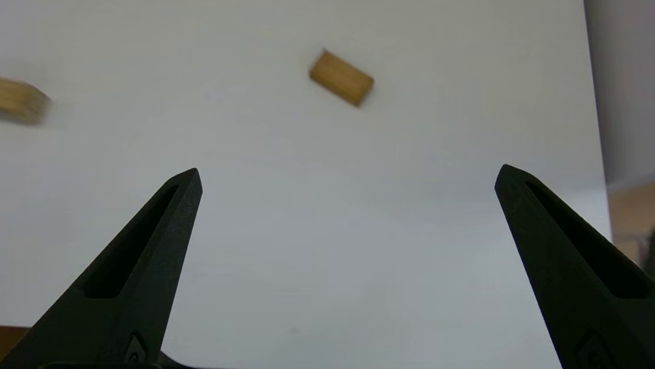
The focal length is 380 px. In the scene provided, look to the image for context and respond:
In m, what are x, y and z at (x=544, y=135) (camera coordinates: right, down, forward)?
(0.229, -0.052, 0.415)

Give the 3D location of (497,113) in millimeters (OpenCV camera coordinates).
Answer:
(181, -76, 417)

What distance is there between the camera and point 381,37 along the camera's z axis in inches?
17.00

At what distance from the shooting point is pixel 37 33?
397mm

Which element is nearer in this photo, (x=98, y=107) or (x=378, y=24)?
(x=98, y=107)

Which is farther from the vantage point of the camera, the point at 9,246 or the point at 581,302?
the point at 9,246

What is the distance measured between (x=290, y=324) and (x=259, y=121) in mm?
200

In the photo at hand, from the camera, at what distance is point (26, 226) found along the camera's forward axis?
1.118ft

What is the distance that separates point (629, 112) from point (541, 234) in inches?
14.97

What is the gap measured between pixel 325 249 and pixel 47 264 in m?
0.254

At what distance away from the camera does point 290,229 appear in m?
0.362

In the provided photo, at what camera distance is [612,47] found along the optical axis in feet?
1.355

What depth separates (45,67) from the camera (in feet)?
1.271

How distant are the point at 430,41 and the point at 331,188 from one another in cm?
20.6

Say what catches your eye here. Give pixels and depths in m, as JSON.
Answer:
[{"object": "rectangular block", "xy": [341, 78], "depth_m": 0.394}, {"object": "blurred arched block", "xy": [0, 98], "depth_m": 0.335}]

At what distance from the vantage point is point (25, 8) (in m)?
0.405

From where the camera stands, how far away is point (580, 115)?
425 millimetres
